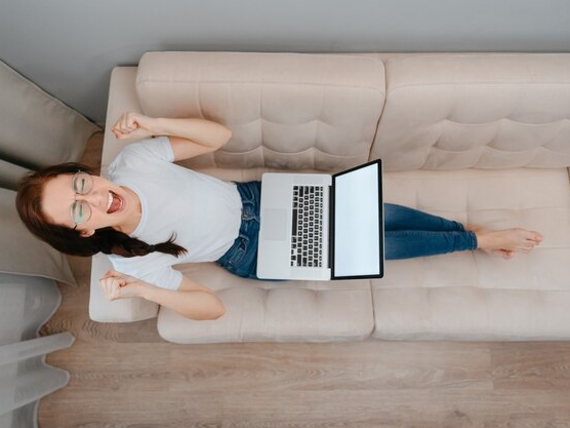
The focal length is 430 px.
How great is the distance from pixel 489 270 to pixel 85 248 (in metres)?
1.38

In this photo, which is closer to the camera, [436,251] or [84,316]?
[436,251]

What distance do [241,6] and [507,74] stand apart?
83 cm

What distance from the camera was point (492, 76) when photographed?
132 centimetres

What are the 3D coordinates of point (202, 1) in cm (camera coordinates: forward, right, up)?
(127, -24, 63)

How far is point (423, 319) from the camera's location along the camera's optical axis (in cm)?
152

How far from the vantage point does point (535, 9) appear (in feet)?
4.39

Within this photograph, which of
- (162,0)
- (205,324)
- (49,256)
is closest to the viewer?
(162,0)

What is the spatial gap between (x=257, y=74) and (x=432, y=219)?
0.81m

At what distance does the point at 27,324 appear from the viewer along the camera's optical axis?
1.72 m

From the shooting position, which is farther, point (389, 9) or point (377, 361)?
point (377, 361)

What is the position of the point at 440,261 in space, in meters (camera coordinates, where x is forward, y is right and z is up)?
(1.63, 0.58, -0.18)

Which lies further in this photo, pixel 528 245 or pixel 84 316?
pixel 84 316

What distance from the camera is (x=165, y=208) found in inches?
51.5

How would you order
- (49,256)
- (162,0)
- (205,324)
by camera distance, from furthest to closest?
(49,256) > (205,324) > (162,0)

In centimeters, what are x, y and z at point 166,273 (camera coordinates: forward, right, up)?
(135, -37, -19)

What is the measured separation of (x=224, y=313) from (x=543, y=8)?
4.56ft

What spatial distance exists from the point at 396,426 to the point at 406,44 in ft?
5.01

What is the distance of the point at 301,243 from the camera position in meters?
1.52

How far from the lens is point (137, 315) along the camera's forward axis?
4.64 feet

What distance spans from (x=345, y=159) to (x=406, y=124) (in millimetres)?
259

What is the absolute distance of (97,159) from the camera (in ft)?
6.70

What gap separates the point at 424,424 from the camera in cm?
185
